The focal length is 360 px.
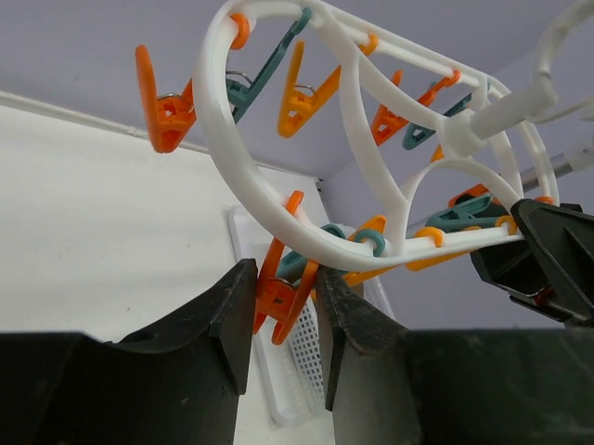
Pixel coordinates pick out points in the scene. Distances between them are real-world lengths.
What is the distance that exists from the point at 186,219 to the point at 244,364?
517mm

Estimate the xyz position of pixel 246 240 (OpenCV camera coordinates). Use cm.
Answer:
(-9.7, 2.4, 66.4)

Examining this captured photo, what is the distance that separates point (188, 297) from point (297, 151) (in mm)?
455

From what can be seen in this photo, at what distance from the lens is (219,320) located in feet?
0.278

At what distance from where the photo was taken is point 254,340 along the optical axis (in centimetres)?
59.3

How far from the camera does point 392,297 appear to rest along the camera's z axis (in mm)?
905

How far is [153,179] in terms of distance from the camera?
0.582m

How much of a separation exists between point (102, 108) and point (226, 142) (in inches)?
20.93

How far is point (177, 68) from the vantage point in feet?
1.729

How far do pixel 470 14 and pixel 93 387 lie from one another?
74.0 centimetres

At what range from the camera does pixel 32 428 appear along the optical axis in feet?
0.096

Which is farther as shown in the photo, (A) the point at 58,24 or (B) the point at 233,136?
(A) the point at 58,24

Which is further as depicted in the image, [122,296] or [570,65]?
[570,65]

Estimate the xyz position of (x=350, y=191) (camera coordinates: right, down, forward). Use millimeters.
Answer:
(139, -100, 1000)

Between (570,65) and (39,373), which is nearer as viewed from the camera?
(39,373)

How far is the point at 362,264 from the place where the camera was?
0.424 ft

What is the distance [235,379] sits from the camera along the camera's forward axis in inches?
3.69
